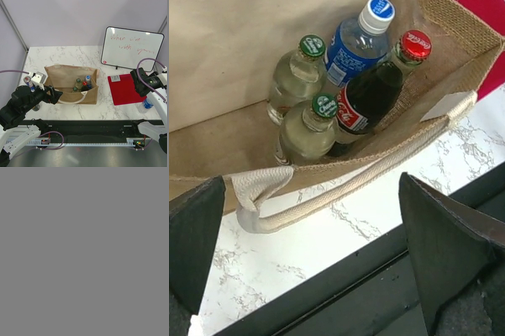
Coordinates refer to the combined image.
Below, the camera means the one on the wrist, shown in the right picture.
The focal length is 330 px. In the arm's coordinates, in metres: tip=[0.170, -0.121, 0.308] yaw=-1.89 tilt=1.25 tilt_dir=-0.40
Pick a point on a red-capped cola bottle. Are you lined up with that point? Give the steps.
Red-capped cola bottle: pixel (372, 92)
Spot straight below the gripper: (272, 222)
Error right in the image ≈ 0.090 m
Error up in the image ≈ 0.122 m
Image right, in the arm's axes = (cos(yaw), sin(yaw)) = (cos(-1.89), sin(-1.89)) = (-0.314, -0.949)
Image up, in the arm's axes = (-sin(yaw), cos(yaw)) = (0.949, -0.314)
Move = error right × image right + error up × image up = 0.090 × (-0.314, -0.949) + 0.122 × (0.949, -0.314) = (0.088, -0.124) m
New position = tip + move = (0.170, -0.121) + (0.088, -0.124) = (0.258, -0.245) m
Distance to move = √(0.088² + (-0.124)²) = 0.152 m
Lined up (within 0.02 m)? 0.152 ≥ 0.02, so no
